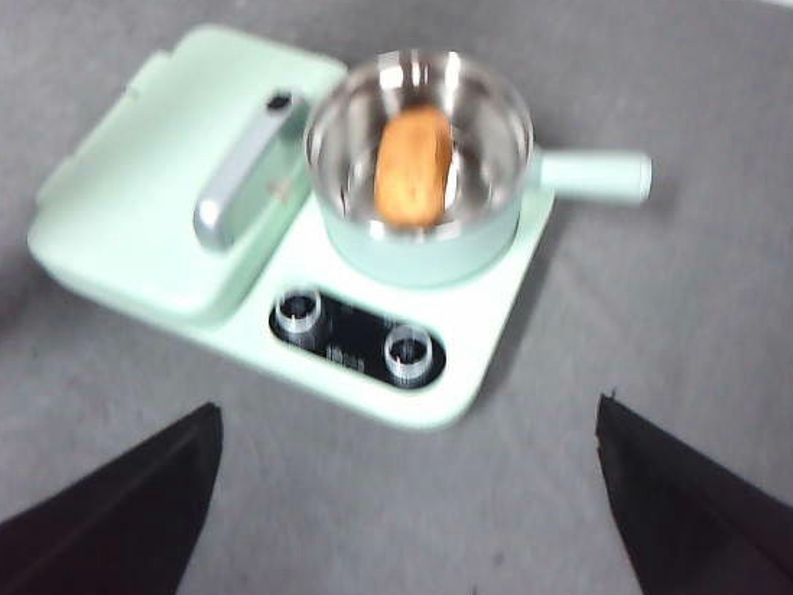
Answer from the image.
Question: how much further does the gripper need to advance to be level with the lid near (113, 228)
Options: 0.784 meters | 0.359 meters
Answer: 0.359 meters

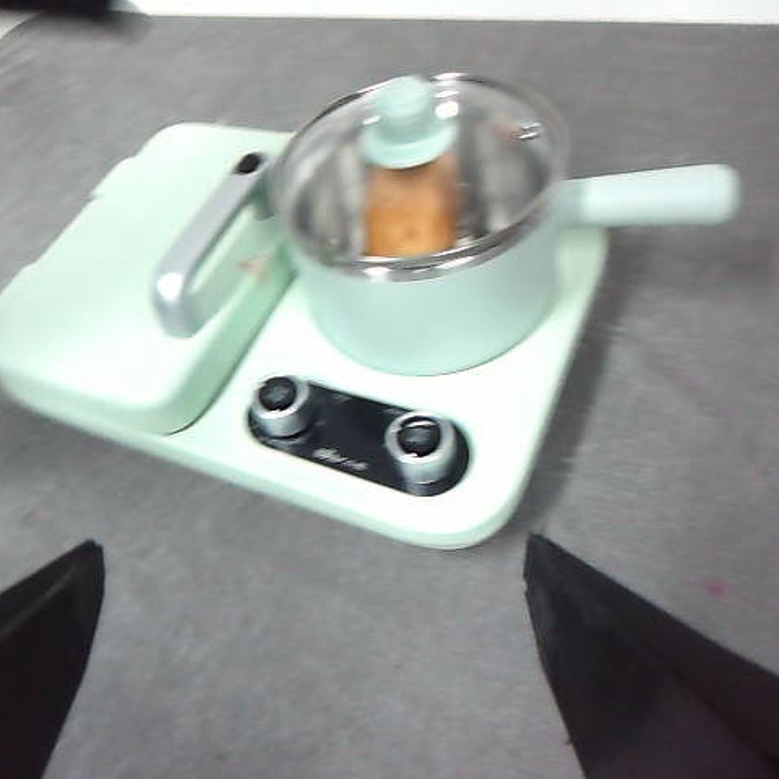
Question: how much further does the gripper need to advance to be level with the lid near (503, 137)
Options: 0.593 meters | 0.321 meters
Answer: 0.321 meters

